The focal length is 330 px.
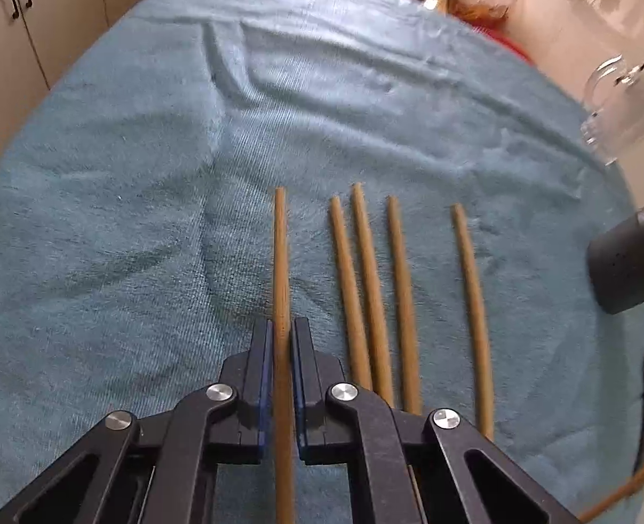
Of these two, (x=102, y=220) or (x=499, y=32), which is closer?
(x=102, y=220)

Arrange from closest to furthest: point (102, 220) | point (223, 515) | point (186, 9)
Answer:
point (223, 515), point (102, 220), point (186, 9)

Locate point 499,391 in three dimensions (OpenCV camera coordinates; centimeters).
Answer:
(10.4, 7.4, 15.8)

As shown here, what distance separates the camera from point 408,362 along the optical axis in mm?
146

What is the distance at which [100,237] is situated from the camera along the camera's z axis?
128 mm

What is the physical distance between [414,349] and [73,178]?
0.194 metres

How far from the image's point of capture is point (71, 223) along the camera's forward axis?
0.125 m

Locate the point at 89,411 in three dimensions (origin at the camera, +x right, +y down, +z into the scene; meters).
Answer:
(-0.094, 0.065, 0.101)

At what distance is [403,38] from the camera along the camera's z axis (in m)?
0.271

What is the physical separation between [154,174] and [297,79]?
12.0 centimetres

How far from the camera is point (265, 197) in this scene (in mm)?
160

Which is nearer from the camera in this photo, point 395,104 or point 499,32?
point 395,104

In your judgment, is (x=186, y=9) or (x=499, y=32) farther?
(x=499, y=32)

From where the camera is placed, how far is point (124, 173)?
142 mm

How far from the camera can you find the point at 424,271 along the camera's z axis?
0.560 ft

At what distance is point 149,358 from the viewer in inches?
4.64

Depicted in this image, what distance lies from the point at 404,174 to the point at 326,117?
6.1 centimetres

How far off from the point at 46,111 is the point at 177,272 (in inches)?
5.96

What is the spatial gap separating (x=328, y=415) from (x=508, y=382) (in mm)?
141

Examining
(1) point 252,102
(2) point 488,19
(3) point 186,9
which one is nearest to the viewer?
(1) point 252,102

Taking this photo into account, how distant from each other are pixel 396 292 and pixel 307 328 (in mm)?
62

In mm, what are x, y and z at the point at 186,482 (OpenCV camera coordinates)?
(-25, 44, 50)

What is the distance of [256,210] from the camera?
156 millimetres
